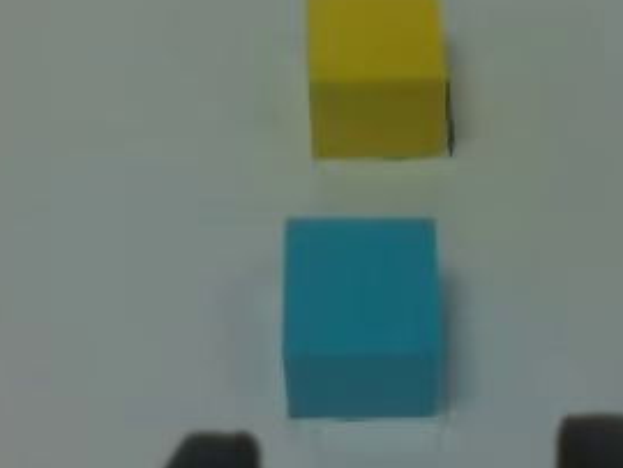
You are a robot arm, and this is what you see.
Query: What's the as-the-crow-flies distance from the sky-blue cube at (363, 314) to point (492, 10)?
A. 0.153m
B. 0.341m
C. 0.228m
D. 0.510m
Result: A
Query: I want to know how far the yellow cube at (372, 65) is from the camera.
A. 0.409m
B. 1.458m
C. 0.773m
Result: A
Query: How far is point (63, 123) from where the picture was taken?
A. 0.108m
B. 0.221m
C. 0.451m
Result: C
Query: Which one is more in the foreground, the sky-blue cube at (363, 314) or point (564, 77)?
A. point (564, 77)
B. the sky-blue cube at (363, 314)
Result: B
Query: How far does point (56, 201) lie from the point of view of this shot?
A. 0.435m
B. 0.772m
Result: A
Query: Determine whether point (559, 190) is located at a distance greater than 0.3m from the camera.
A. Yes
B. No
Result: A
